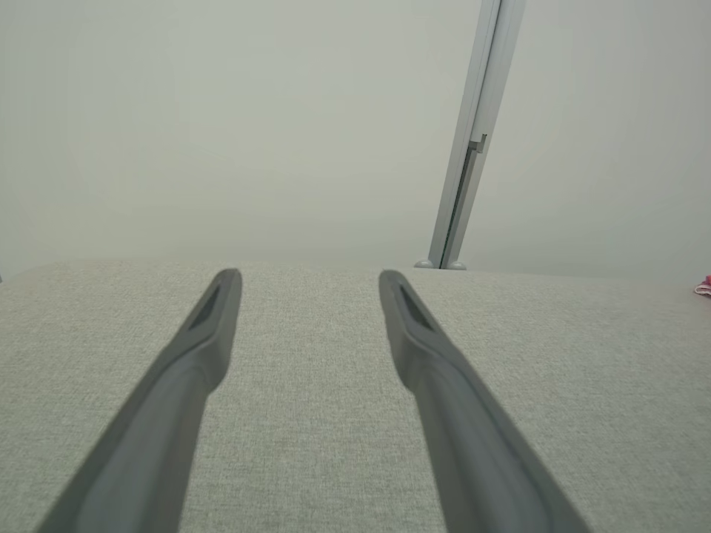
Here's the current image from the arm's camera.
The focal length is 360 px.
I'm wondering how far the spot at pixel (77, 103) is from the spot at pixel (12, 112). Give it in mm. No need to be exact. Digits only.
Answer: 134
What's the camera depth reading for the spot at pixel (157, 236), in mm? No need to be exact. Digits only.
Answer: 736
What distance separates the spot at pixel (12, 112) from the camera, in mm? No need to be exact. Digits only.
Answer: 598
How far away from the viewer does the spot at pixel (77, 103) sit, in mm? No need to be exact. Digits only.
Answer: 602
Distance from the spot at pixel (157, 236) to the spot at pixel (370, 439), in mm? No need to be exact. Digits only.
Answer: 685
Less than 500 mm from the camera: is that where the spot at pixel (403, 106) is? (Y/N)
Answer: N
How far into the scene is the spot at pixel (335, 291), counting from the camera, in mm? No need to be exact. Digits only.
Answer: 397
